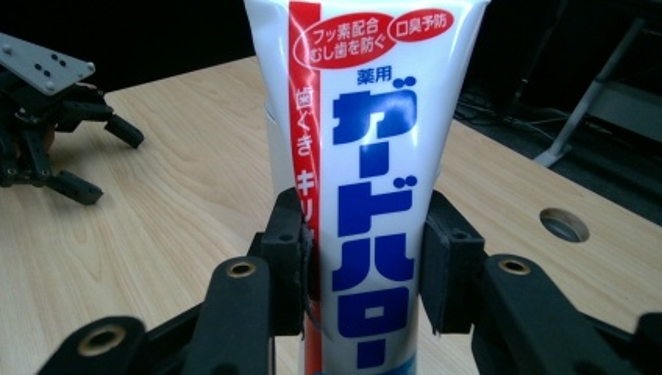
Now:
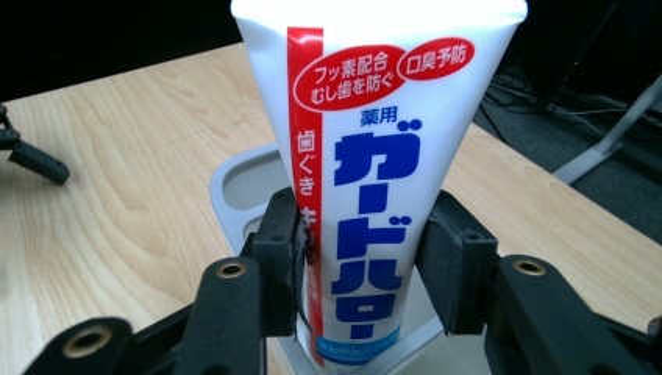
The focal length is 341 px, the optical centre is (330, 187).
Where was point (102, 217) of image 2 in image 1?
[167, 166]
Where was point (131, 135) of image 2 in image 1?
[176, 118]
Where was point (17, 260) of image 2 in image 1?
[115, 190]
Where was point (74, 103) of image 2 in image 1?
[127, 100]
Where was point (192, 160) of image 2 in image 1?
[224, 132]
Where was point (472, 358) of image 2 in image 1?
hidden
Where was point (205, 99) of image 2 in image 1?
[226, 95]
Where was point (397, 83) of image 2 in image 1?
moved
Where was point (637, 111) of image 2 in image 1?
[577, 116]
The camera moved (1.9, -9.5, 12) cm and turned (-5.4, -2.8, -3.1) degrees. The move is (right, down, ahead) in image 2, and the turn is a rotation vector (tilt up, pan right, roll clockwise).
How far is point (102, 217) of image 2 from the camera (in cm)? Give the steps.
Same point in image 1: (167, 166)
Lens distortion: small
With the camera's turn undone = (167, 166) rotated by (5.4, 2.8, 3.1) degrees = (188, 126)
Shift in y = 126 - 217 = -91 px
Pixels from centre = 126 - 187 = -61 px
Depth = (focal length * move down - pixels from centre * move ahead) / shift = (341 * (-9.5) - (-61) * 12) / (-91) = (-3239.5 - (-732)) / (-91) = -2507.5 / (-91) = 27.6 cm
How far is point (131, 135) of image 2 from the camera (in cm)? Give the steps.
Same point in image 1: (176, 118)
Lens distortion: small
With the camera's turn undone = (176, 118) rotated by (5.4, 2.8, 3.1) degrees = (197, 78)
Shift in x = 197 - 131 = 66 px
Pixels from centre = 197 - 330 = -133 px
Depth = (focal length * move right - pixels from centre * move ahead) / shift = (341 * 1.9 - (-133) * 12) / 66 = (647.9 - (-1596)) / 66 = 2243.9 / 66 = 34.0 cm
